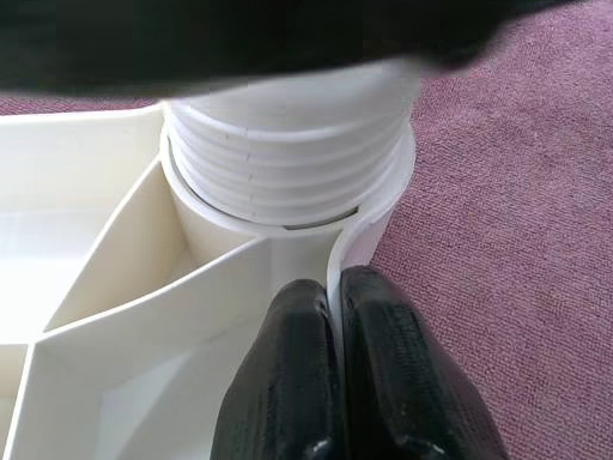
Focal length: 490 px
> Which object, the spot at column 143, row 358 or the spot at column 178, row 165, has more distance to the camera?
I'd go with the spot at column 143, row 358.
> What is the true 3D distance from the spot at column 525, row 150 to the spot at column 328, row 324?
I get 159 mm.
> Tell me which of the spot at column 328, row 324 and the spot at column 556, row 207 sits nearer to the lens.
The spot at column 328, row 324, by the look of it.
> I need to know which is nearer the camera, the spot at column 491, row 146 or the spot at column 568, row 274.
The spot at column 568, row 274 is closer.
> How far away does the spot at column 525, row 150 sit from the point where this was shot?
202 mm, roughly.
